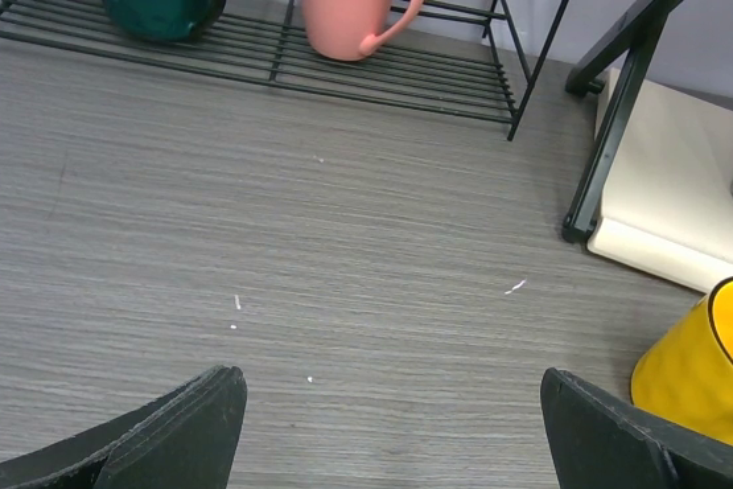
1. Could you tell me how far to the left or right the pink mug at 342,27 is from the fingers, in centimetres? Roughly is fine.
4 cm left or so.
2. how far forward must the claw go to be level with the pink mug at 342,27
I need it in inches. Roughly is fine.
Approximately 15 in.
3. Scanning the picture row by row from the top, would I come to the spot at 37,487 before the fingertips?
No.
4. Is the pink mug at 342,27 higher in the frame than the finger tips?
Yes.
